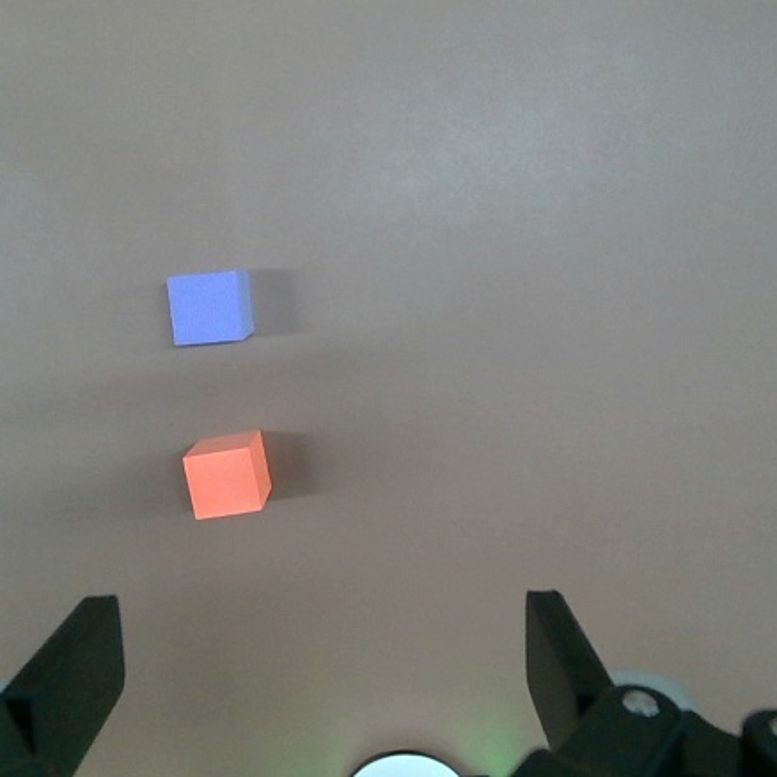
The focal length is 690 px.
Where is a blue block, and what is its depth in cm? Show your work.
Location: (210, 306)
Edge pixels: (207, 274), (214, 343)
Span in pixels = √((214 − 207)² + (343 − 274)²) = 69 px
True span ≈ 6.0 cm
Depth = focal length × true span ÷ span in pixels = 690 × 6.0 ÷ 69 = 60.0 cm
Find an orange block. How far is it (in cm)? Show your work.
Location: (226, 467)
Edge pixels: (188, 482), (267, 469)
Span in pixels = √((267 − 188)² + (482 − 469)²) = 80 px
True span ≈ 7.1 cm
Depth = focal length × true span ÷ span in pixels = 690 × 7.1 ÷ 80 = 61.2 cm
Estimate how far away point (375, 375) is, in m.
0.665
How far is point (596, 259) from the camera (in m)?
0.642
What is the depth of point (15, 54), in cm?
62.0
